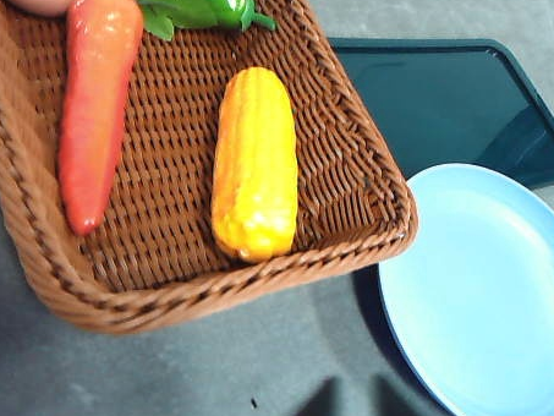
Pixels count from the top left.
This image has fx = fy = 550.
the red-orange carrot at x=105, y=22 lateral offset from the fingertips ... Left: 0.133m
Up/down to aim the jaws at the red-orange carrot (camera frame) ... Up
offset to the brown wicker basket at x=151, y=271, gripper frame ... Left: 0.106m, then down: 0.035m, then forward: 0.157m
